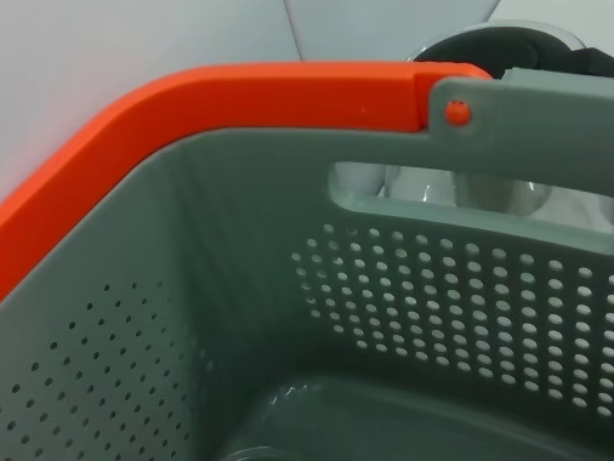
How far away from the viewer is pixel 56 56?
263 millimetres

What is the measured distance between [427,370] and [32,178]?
20.2cm

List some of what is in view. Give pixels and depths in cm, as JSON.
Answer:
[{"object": "orange handle clip", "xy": [132, 151], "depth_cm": 28.4}]

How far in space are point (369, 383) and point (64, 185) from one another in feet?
0.636

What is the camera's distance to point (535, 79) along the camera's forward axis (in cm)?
22.9

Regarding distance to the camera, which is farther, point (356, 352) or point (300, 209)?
point (356, 352)

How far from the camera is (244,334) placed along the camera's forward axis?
0.363 metres

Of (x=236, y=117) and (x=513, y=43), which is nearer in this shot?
(x=236, y=117)

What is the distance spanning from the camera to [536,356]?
12.27 inches

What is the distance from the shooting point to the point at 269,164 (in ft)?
0.962

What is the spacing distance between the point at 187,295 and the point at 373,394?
115 millimetres

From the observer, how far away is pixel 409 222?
0.291m

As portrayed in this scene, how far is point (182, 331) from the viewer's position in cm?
33.3

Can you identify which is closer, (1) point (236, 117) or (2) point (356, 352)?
(1) point (236, 117)

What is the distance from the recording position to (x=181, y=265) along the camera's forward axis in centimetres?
32.1

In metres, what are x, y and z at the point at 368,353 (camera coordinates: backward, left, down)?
(-0.366, -0.030, 0.061)

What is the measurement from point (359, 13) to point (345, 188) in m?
0.180

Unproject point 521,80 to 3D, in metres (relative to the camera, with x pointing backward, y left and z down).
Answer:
(-0.231, -0.065, -0.045)
